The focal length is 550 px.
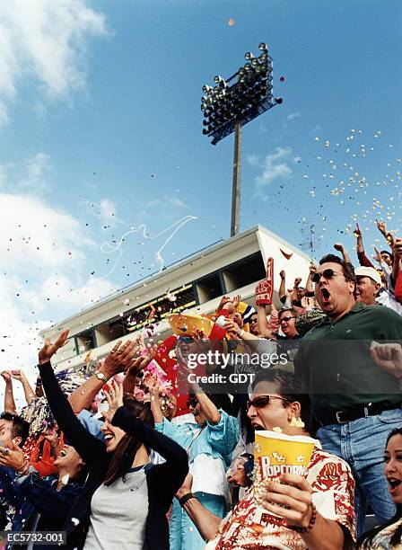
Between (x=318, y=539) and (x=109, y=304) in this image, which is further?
(x=109, y=304)

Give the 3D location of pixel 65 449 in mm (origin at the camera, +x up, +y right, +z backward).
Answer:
(-1114, -868, -3514)

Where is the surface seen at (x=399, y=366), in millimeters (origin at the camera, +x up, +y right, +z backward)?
(-429, 937, -2594)

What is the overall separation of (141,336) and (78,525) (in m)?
2.24

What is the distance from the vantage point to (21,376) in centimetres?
545

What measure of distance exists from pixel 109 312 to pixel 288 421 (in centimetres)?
2385

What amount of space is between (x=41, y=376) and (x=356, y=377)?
5.39 feet

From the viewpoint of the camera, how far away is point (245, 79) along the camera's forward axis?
93.0 feet

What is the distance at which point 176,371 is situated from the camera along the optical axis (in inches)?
210

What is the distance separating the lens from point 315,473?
6.80 feet

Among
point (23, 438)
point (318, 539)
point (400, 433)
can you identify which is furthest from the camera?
point (23, 438)

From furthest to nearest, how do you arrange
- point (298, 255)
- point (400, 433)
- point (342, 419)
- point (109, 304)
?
point (109, 304) → point (298, 255) → point (342, 419) → point (400, 433)

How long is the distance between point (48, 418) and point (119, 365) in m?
1.70

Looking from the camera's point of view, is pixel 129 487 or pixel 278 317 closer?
pixel 129 487

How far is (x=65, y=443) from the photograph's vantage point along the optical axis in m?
3.88

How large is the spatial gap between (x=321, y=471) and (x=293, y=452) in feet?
1.70

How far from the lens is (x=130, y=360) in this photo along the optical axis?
131 inches

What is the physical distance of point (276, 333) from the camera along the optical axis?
4.99 metres

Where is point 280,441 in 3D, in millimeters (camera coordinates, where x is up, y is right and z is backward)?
(-497, 237, -1642)

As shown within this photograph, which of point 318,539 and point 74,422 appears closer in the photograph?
point 318,539

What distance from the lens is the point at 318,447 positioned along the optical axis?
227 cm

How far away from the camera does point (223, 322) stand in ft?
14.3

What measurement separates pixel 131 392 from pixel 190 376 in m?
0.60
